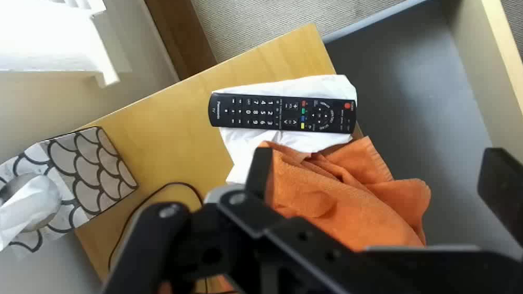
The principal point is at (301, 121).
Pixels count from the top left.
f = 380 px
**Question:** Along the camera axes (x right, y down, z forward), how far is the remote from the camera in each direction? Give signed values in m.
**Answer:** -0.092, -0.015, 0.559

